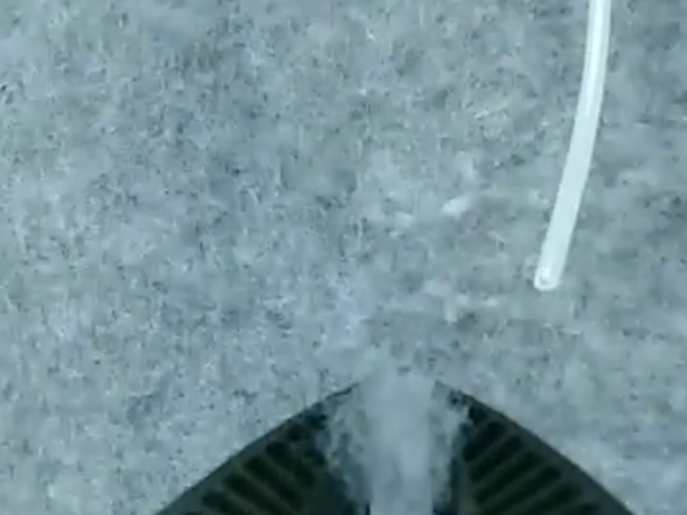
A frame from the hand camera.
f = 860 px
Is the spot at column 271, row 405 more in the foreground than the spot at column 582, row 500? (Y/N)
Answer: N
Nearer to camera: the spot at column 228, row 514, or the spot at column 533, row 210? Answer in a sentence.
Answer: The spot at column 228, row 514 is nearer.
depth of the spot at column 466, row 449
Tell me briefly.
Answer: Maybe 11.4 centimetres.
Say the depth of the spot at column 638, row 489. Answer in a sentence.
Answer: I'd estimate 11.7 centimetres.
